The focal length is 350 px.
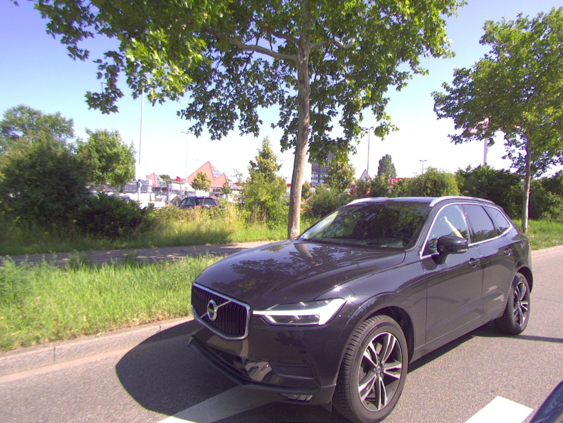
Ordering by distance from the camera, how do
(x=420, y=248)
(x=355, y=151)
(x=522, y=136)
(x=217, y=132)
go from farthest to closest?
(x=522, y=136) → (x=217, y=132) → (x=355, y=151) → (x=420, y=248)

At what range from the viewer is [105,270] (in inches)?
246

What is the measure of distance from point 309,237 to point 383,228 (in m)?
1.06

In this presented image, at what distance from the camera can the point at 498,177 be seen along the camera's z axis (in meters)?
28.7

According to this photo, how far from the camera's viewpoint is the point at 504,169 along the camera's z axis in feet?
97.9

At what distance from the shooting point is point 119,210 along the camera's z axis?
40.3 ft

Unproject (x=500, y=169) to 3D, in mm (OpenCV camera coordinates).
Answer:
(19628, -3633, 30558)

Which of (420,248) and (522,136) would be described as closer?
(420,248)

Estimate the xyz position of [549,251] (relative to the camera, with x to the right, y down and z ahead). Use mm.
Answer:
(9747, 1400, 12381)

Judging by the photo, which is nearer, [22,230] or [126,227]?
[22,230]

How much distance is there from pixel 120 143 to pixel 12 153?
2358 cm

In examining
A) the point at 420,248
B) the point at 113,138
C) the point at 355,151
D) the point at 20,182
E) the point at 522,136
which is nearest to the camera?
the point at 420,248

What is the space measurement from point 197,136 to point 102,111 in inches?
128

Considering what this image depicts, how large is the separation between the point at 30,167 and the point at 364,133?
1077 centimetres

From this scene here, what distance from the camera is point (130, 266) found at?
654cm

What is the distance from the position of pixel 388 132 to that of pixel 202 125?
16.3 feet

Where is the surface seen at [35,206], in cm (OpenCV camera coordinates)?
(-772, -16, 1126)

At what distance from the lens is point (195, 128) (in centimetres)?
908

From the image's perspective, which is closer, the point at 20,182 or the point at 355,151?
the point at 355,151

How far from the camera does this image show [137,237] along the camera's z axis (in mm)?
12492

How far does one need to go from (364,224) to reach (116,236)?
10254 millimetres

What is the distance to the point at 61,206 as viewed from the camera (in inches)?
462

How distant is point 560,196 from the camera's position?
4352 centimetres
